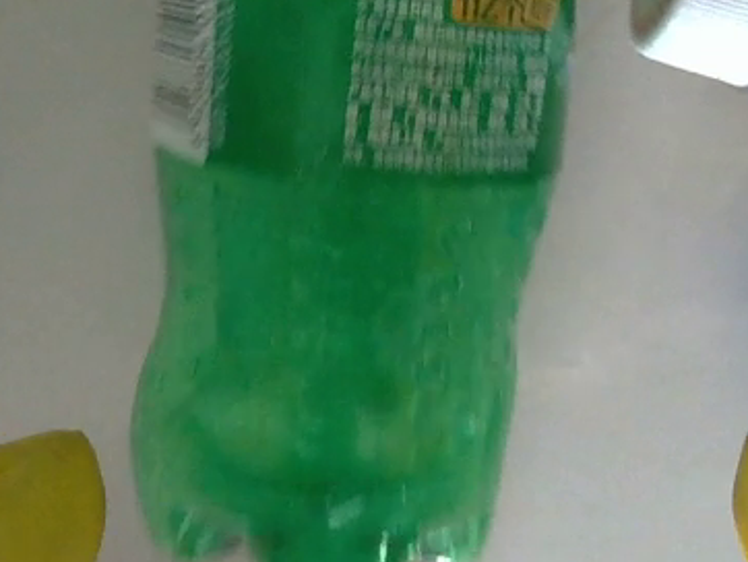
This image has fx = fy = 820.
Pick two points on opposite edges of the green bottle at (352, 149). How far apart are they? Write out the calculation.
Physical span ≈ 5.4 cm
Opposite edges: (155, 137), (559, 163)
Span in pixels = sqrt((559 - 155)^2 + (163 - 137)^2) = 405 px
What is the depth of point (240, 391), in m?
0.111
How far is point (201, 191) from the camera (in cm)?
10.4
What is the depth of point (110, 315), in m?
0.165
